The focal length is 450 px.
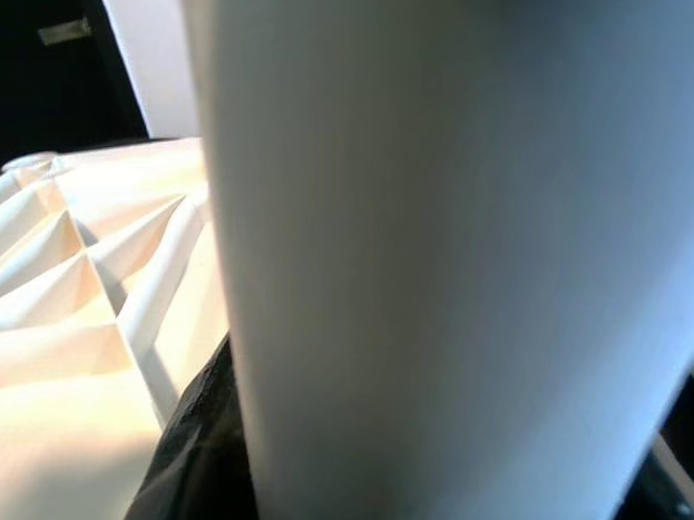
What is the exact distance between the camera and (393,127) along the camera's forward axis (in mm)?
44

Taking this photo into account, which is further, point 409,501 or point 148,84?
point 148,84

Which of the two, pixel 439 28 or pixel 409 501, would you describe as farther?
pixel 409 501

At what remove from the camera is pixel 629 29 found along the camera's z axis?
0.129 feet

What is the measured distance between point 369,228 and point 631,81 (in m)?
0.03

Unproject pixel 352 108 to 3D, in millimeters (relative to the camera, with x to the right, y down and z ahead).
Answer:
(1, -15, 44)

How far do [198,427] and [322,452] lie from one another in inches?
0.73

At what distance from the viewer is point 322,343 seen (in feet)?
0.19

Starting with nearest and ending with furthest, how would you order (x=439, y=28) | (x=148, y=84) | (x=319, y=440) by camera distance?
(x=439, y=28), (x=319, y=440), (x=148, y=84)

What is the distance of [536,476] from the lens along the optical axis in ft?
0.21

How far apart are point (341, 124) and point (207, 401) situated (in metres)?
0.05

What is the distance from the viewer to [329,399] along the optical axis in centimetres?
5.9

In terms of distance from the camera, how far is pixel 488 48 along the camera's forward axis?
39 mm

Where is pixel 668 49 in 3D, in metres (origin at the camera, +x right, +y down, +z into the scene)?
(0.029, -0.019, 0.039)

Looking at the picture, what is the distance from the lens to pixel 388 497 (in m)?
0.06

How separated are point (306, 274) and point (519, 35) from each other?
0.03 m

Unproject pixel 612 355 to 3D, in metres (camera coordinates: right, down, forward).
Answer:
(0.032, 0.012, 0.054)

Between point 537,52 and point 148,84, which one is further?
point 148,84

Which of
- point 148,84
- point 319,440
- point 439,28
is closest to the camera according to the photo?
point 439,28

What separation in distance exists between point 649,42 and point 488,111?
15 millimetres

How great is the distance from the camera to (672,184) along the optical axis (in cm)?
4.5

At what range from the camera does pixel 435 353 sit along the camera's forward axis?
0.171 ft

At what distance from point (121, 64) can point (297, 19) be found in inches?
26.65
